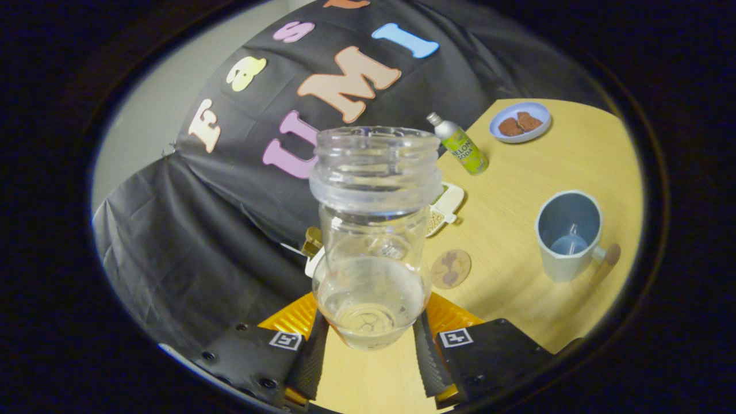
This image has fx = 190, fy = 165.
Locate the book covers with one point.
I can't find the book covers in this picture.
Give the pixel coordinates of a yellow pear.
There isn't a yellow pear in this view.
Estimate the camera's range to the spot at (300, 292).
The depth is 75.4cm.
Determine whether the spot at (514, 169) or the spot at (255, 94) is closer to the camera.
Going with the spot at (514, 169).
